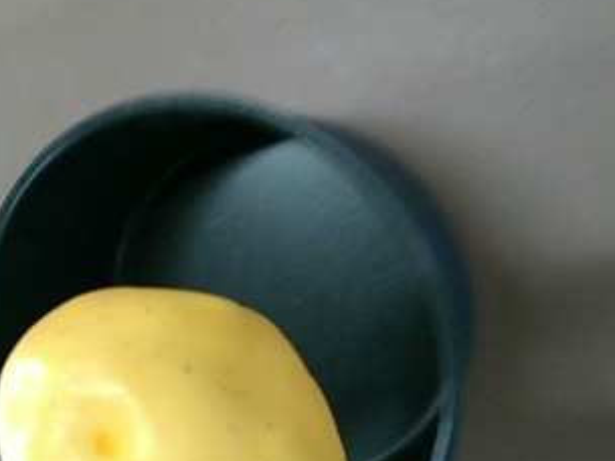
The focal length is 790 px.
In three-dimensional space, how far apart are the spot at pixel x=227, y=63 and the spot at pixel x=425, y=19? Answer in mm. Roughly is fine. Write numbers in words.

Eighty-one millimetres.

What's nearer the camera in this picture, the spot at pixel x=508, y=41 or the spot at pixel x=401, y=197?

The spot at pixel x=401, y=197.

camera to the spot at pixel x=375, y=324 distance pls
Answer in mm. Roughly is fine. Write numbers in words.

Three hundred six millimetres.

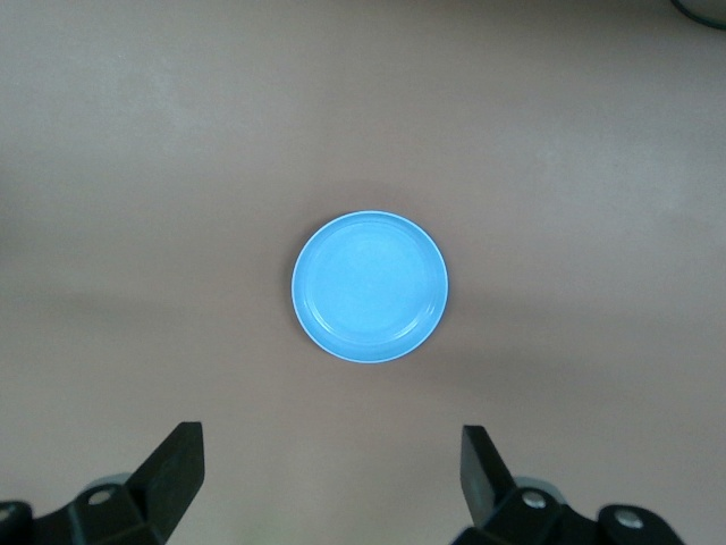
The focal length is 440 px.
In three-dimensional space, how far apart are the spot at pixel x=261, y=514 and the spot at pixel x=387, y=81? Answer in mm. Roughly is fine. Write numbers in words.

Six hundred eighteen millimetres.

What's nearer the camera in this picture, the spot at pixel x=209, y=514 or the spot at pixel x=387, y=81?

The spot at pixel x=387, y=81.

camera to the spot at pixel x=261, y=514 distance pls
Answer in mm. Roughly is fine. Write numbers in words.

Six hundred thirty-four millimetres.

